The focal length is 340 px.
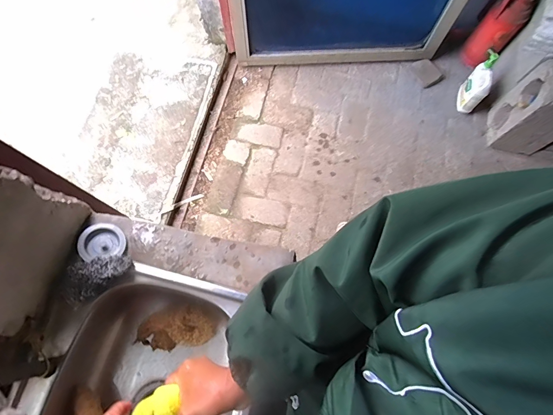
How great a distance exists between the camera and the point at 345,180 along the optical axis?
4.917ft

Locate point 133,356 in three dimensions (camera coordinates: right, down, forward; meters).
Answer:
(-0.309, 0.321, 0.743)

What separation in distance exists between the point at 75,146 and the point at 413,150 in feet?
4.946

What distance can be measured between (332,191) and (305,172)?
0.148 meters

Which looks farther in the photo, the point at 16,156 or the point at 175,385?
the point at 16,156

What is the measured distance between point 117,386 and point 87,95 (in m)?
1.362

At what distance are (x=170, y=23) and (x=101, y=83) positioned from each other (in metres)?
0.463

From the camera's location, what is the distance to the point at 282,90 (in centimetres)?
162.2

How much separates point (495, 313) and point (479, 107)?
5.561ft

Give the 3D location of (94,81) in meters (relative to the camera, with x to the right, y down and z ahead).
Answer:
(-0.867, -0.601, 1.610)

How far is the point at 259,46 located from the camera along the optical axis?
158.1 centimetres

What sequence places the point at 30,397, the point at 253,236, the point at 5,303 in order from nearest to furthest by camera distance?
1. the point at 5,303
2. the point at 30,397
3. the point at 253,236

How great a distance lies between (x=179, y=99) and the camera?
1.534 metres

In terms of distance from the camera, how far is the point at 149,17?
172.1 cm

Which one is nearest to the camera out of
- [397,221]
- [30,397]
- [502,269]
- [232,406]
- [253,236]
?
[502,269]

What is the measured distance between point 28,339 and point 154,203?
2.753 ft

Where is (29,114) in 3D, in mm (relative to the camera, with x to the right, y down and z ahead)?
(-1146, -433, 1562)

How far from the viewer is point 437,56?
163.4 centimetres

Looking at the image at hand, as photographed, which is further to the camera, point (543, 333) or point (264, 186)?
point (264, 186)

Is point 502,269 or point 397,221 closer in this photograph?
point 502,269

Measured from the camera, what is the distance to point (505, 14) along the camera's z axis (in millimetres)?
1422

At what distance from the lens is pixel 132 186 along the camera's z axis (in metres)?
1.426

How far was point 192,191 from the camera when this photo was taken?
1.462m
